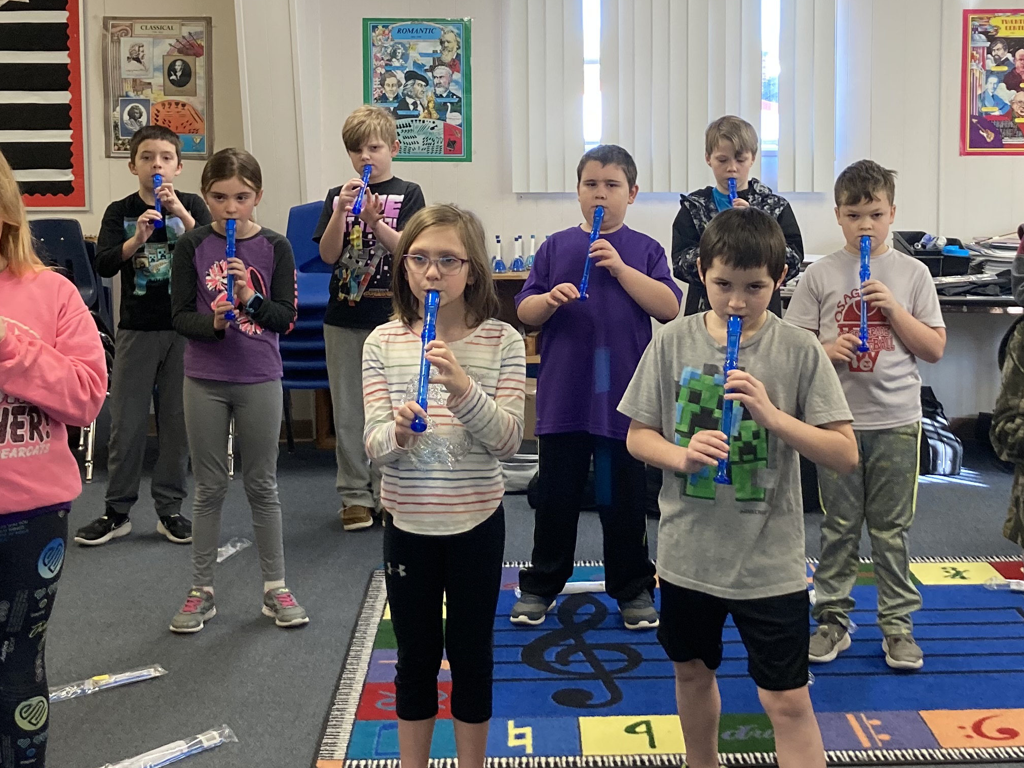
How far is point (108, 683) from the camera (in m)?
3.176
